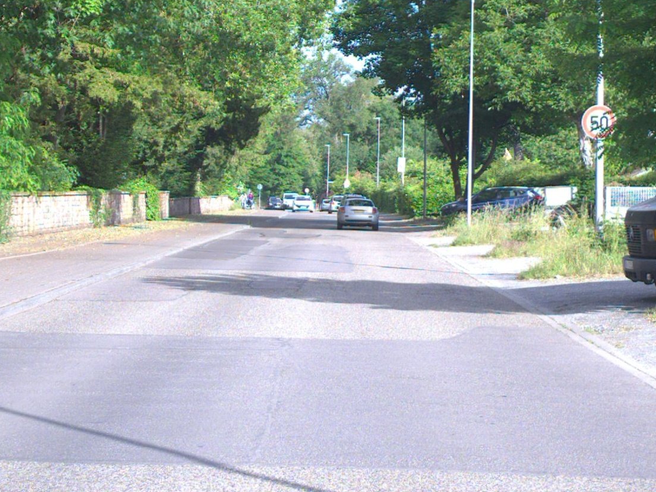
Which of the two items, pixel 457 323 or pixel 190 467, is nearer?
pixel 190 467

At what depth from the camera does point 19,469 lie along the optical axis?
410 inches

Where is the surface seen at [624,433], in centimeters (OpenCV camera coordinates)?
(184, 115, 1267)

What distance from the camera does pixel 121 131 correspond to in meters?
77.9

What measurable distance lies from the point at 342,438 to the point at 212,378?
3.47 meters

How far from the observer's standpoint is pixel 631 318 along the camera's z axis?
2353 centimetres

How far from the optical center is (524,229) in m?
47.4

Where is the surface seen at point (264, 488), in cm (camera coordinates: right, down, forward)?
(-31, 119, 1005)

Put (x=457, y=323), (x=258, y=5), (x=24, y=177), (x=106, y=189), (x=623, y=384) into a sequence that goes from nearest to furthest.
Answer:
(x=623, y=384) < (x=457, y=323) < (x=24, y=177) < (x=258, y=5) < (x=106, y=189)

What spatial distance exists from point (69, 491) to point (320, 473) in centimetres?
145

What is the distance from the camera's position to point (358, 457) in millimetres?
11173

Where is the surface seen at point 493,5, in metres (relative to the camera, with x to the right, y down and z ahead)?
(6.05, -8.75, 74.98)

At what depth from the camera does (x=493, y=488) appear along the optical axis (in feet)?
33.6

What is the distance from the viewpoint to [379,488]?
33.3 ft

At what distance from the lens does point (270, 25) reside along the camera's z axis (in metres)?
60.4

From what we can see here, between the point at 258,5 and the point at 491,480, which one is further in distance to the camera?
the point at 258,5

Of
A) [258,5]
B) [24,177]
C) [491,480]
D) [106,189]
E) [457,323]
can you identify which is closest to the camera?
[491,480]

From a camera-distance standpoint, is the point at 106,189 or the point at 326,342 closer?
the point at 326,342

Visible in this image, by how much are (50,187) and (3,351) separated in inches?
1523

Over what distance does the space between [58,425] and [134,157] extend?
66.3m

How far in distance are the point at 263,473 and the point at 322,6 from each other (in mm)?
54885

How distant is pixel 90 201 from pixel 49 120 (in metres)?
8.47

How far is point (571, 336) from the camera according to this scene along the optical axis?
2060 cm
